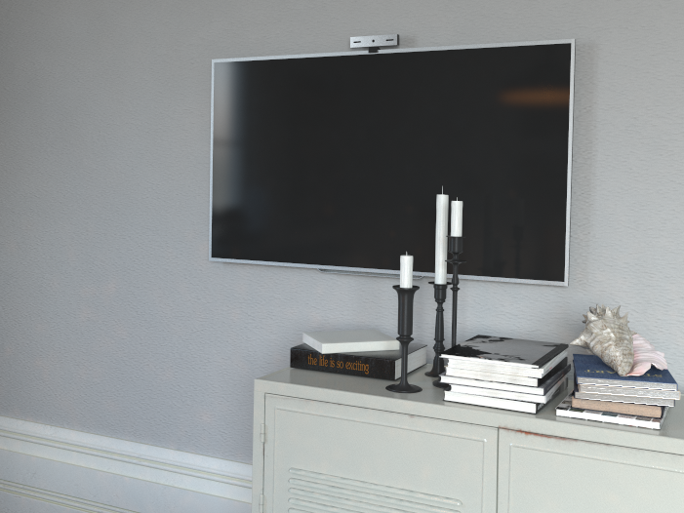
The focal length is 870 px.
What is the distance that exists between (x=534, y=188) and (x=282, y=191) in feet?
2.37

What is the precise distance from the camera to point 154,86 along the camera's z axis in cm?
270

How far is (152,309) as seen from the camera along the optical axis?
2.77 metres

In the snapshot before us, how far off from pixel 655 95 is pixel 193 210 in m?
1.37

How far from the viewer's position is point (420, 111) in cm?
229

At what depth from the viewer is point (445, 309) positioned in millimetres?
2342

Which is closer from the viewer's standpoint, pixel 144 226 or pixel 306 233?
pixel 306 233

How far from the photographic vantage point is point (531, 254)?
7.20 ft

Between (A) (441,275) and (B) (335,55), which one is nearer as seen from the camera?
(A) (441,275)

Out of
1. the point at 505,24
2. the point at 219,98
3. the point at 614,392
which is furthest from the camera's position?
the point at 219,98

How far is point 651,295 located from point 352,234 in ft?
2.57

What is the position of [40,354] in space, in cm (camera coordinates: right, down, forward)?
(-105, 34, 299)

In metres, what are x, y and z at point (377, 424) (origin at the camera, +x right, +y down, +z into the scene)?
(0.07, 0.36, 1.88)

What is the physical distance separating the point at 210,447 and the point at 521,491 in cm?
123

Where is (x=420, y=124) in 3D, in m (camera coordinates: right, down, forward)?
(0.21, -0.35, 2.29)

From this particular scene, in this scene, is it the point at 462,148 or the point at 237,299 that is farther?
the point at 237,299

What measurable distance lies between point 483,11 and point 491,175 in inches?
17.0

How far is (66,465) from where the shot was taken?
2911 mm

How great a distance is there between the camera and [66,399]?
2949mm

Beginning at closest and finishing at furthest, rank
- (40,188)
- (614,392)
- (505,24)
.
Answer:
(614,392)
(505,24)
(40,188)

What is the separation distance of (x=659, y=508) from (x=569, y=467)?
0.17 meters

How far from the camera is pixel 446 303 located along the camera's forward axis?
2.34 metres

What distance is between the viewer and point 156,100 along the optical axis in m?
2.70
